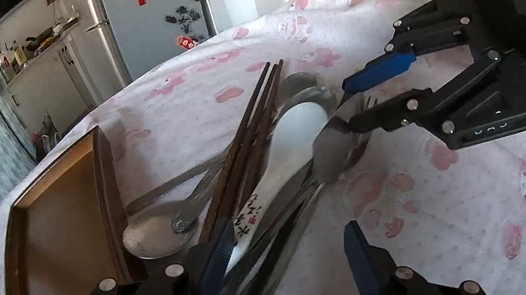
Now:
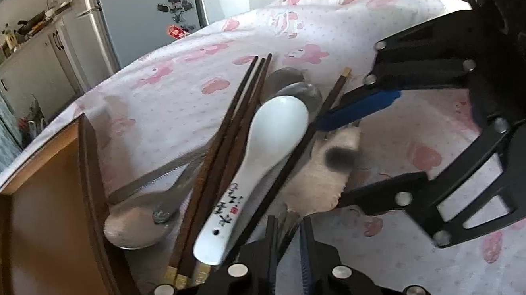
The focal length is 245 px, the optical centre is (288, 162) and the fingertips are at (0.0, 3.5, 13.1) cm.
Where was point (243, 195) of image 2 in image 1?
[262, 204]
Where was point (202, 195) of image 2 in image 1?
[221, 203]
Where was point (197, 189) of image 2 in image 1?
[216, 197]
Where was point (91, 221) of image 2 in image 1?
[109, 231]
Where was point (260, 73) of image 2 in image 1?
[273, 78]
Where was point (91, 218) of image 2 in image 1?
[109, 229]
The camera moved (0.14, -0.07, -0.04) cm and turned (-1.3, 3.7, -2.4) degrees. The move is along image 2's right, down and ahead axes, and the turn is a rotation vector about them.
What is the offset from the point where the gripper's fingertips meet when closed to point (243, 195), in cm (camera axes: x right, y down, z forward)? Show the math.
Match in image 1: (262, 204)
Lens distortion: small
Corrected for the turn = (262, 204) rotated by (1.3, -3.7, 2.4) degrees = (244, 197)
Shift in y = 197 - 195 = 2 px, too small to triangulate
Depth ≈ 13.9 cm
Right of the camera = (x - centre x) × depth / focal length = (243 - 288) × 13.9 / 245 = -2.6 cm
Down from the camera = (y - centre y) × depth / focal length = (195 - 162) × 13.9 / 245 = 1.9 cm
From the fingertips = (right, down, depth) - fingertips = (-2.6, 1.9, 13.9) - (0.0, 3.5, 13.1) = (-2.6, -1.6, 0.8) cm
Is that point where the fingertips would close? maybe
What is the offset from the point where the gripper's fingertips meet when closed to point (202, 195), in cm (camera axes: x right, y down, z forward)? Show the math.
Match in image 1: (221, 203)
Lens distortion: small
Corrected for the turn = (221, 203) rotated by (1.3, -3.7, 2.4) degrees = (202, 195)
Shift in x = 202 - 202 = 0 px, too small to triangulate
Depth ≈ 14.8 cm
Right of the camera ≈ -5.5 cm
Down from the camera ≈ 2.1 cm
From the fingertips = (right, down, depth) - fingertips = (-5.5, 2.1, 14.8) - (0.0, 3.5, 13.1) = (-5.5, -1.4, 1.7) cm
Is that point where the fingertips would close? no
